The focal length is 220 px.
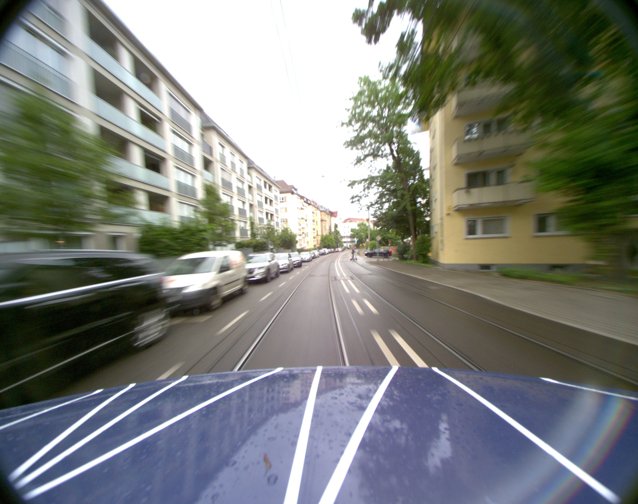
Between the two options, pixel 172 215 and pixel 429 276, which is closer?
pixel 429 276

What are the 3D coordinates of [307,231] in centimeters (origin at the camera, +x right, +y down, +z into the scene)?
(-401, -732, 7282)

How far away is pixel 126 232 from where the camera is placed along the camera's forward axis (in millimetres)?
12996

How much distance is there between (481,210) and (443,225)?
7.36 feet

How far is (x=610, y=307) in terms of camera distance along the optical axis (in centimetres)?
595

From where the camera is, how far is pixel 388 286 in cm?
1071

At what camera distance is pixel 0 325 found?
2197 mm

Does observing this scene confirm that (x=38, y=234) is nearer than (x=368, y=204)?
Yes

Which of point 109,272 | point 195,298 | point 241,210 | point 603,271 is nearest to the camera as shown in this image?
point 109,272

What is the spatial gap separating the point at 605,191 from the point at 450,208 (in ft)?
26.0

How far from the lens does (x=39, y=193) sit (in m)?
6.41

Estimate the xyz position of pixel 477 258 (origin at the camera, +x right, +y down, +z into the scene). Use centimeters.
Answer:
(999, 27, 1421)

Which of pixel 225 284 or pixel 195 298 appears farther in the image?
pixel 225 284

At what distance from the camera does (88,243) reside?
1107 cm

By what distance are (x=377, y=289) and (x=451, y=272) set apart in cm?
779

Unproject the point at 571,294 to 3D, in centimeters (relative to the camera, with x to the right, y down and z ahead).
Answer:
(829, 130, 738)

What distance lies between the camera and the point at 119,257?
41.9 feet

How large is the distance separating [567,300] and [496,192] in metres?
7.84

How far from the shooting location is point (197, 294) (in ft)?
19.9

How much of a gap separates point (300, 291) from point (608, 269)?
10478 mm

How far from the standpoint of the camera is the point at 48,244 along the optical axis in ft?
21.4

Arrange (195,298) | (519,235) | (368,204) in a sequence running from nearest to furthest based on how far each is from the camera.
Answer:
(195,298) → (519,235) → (368,204)

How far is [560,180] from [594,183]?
973mm
